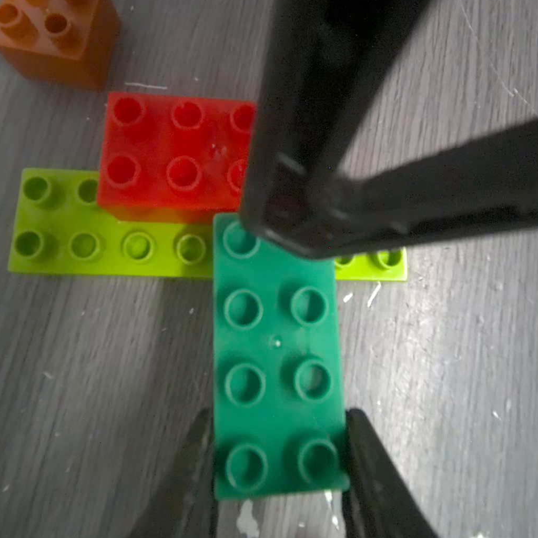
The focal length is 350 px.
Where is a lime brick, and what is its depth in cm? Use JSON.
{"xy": [90, 246], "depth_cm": 11.0}
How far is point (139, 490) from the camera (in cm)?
11.5
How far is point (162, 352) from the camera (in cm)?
12.4
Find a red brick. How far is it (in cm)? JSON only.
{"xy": [170, 148], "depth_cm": 9.8}
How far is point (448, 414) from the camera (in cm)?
13.0
